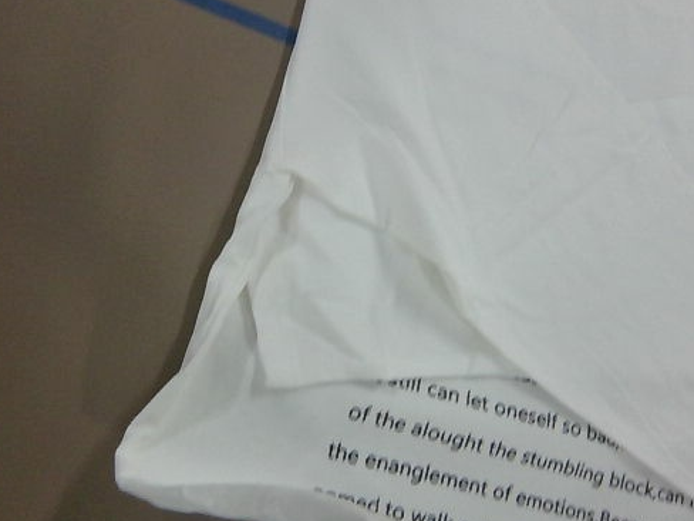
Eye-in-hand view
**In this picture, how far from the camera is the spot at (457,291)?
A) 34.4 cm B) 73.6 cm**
A) 34.4 cm

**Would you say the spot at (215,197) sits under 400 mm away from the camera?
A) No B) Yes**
B) Yes

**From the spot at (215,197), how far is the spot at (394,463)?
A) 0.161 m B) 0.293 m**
A) 0.161 m

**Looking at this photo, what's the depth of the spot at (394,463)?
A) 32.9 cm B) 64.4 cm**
A) 32.9 cm

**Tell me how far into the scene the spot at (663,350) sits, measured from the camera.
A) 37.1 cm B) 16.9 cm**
A) 37.1 cm

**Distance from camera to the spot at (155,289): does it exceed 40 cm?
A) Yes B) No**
B) No

